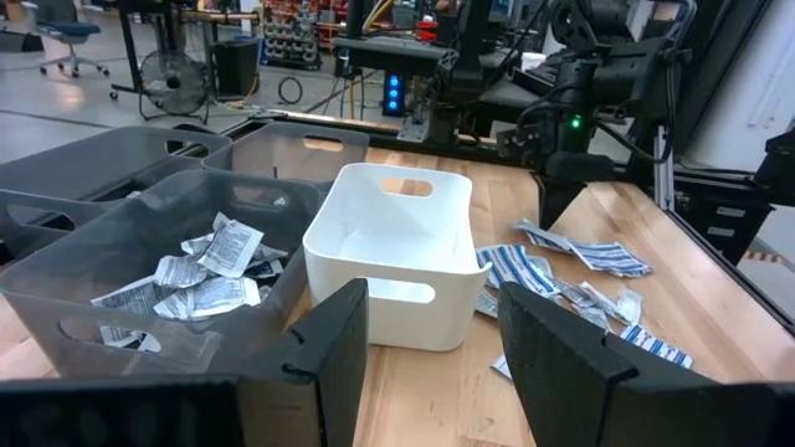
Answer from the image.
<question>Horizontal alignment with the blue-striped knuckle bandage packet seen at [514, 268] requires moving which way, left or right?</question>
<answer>Right!</answer>
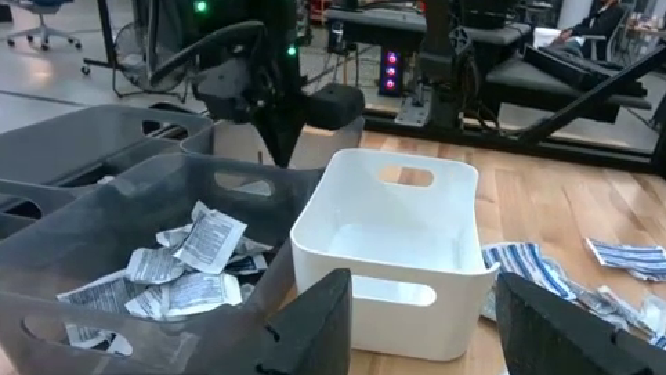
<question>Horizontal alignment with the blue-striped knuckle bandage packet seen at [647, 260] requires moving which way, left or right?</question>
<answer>Right!</answer>
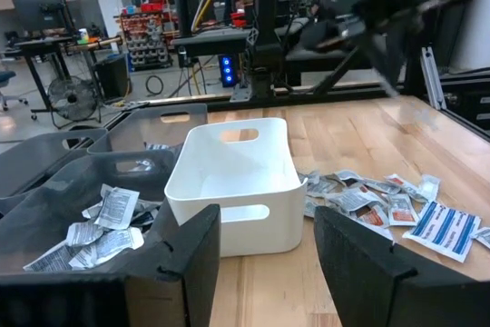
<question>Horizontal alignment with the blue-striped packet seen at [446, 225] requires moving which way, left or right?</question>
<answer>Right!</answer>
